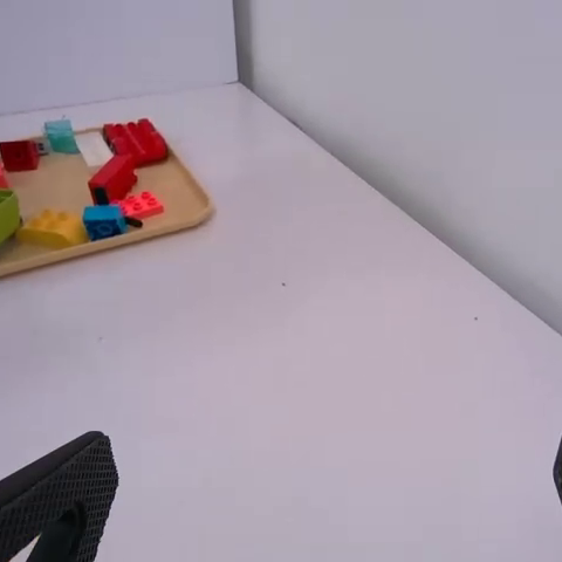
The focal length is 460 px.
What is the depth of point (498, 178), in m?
0.436
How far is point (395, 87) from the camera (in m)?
0.518
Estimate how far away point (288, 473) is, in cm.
28.9
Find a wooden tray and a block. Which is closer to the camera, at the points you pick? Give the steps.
Wooden tray: at (54, 186), depth ≈ 51.7 cm
Block: at (54, 228), depth ≈ 42.7 cm
Depths: 42.7 < 51.7
Closer to the camera: block
